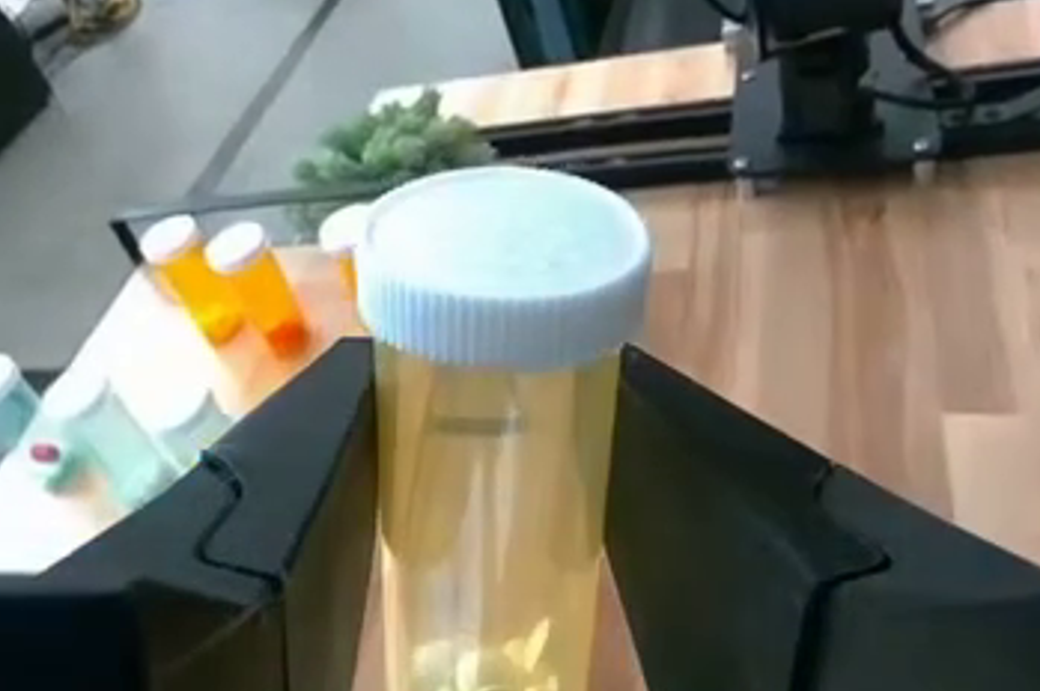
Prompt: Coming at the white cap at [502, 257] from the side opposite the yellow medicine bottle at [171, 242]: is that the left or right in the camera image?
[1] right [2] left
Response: 1

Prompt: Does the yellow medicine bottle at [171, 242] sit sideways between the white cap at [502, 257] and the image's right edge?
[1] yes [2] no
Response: 2

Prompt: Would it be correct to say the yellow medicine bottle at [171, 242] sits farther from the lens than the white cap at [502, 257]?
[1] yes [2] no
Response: 1

